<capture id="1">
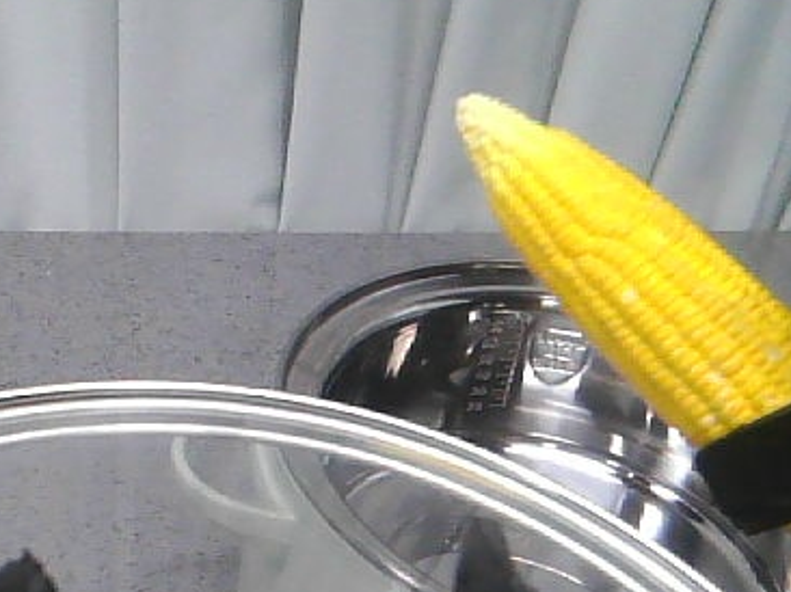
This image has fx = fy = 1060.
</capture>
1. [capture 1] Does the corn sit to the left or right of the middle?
right
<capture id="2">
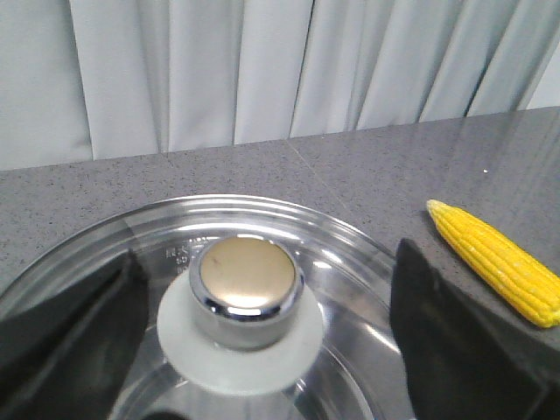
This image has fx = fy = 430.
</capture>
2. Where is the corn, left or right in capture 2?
right
